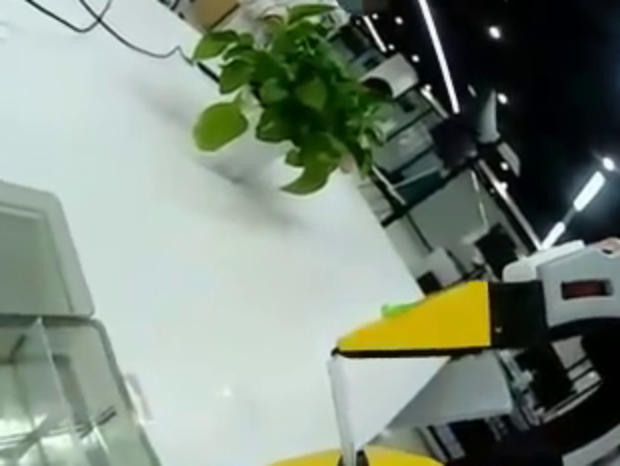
Need the closer of pixel (401, 113) and pixel (479, 437) to the camera.
A. pixel (401, 113) B. pixel (479, 437)
Answer:
B. pixel (479, 437)
Camera distance of pixel (195, 149)?
A. 8.0 ft B. 4.2 ft C. 2.2 ft
Answer:
C. 2.2 ft
How much distance lies between pixel (585, 11) and pixel (265, 253), point to point?
A. 23.2 ft B. 12.0 ft
Answer:
B. 12.0 ft
How far back from the lens is pixel (585, 11)?
A. 8.8 ft B. 4.5 ft
Answer:
A. 8.8 ft
Camera distance of pixel (389, 245)?
A. 5.7 ft B. 9.4 ft C. 15.4 ft D. 3.5 ft
Answer:
A. 5.7 ft
Need depth of pixel (265, 253) from the camera.
A. 2.2 ft B. 9.3 ft C. 3.6 ft D. 5.8 ft
Answer:
A. 2.2 ft
Compute the depth of pixel (199, 433) in camera coordinates.
A. 0.4 ft B. 1.9 ft C. 0.6 ft D. 1.1 ft
Answer:
D. 1.1 ft
